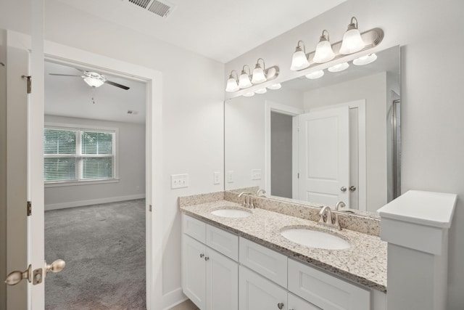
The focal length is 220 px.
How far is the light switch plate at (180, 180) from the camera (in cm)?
202.2
